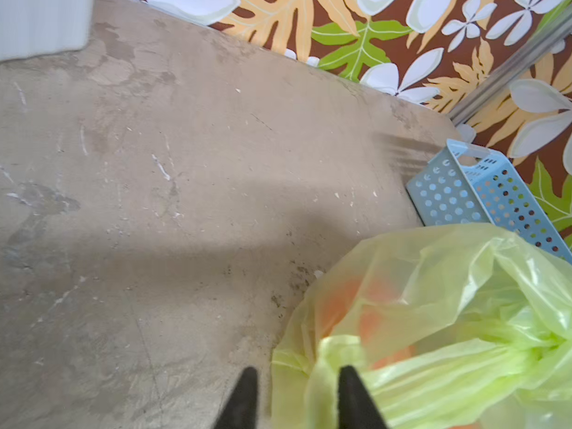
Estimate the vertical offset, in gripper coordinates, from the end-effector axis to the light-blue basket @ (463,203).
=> Go 8.3 centimetres down.
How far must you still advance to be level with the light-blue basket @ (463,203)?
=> The light-blue basket @ (463,203): 29.1 centimetres.
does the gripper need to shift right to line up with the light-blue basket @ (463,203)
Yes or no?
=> Yes.
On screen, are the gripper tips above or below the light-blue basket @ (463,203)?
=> In the photo, the gripper tips are below the light-blue basket @ (463,203).
